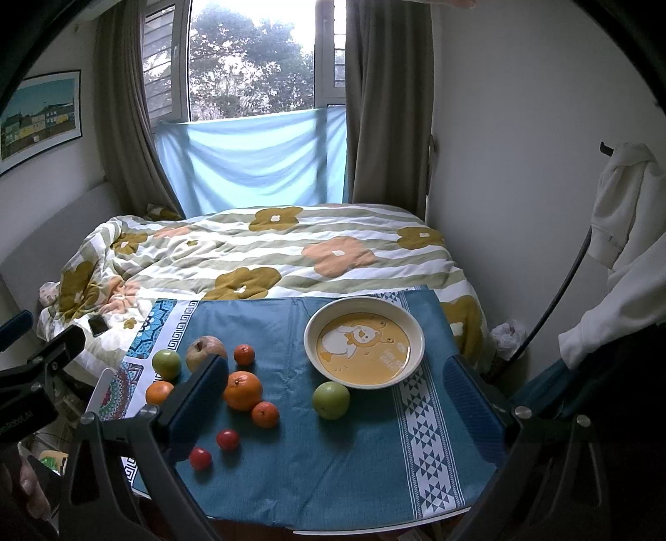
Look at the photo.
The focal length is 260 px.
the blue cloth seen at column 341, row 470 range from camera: 266 millimetres
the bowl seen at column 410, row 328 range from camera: 442 millimetres
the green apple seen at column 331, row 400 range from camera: 310 millimetres
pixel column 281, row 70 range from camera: 1162 millimetres
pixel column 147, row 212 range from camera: 1449 millimetres
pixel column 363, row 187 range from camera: 1513 millimetres
